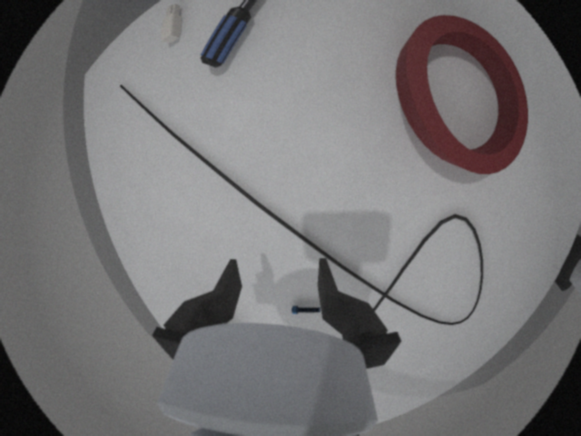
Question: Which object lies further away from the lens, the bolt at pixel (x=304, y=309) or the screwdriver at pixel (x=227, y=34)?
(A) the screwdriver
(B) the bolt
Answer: (B)

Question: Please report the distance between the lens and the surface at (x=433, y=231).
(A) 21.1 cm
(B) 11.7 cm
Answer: (B)

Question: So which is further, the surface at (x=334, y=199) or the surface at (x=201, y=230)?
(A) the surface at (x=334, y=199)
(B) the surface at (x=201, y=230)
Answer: (B)

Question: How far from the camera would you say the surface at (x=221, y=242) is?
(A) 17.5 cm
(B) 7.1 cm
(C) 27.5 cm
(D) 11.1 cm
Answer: (A)

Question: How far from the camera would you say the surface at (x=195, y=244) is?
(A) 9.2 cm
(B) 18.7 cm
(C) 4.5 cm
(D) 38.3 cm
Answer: (B)

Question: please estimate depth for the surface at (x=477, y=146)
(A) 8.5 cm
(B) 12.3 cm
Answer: (A)

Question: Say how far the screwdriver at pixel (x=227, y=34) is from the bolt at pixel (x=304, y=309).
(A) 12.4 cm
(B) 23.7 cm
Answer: (B)

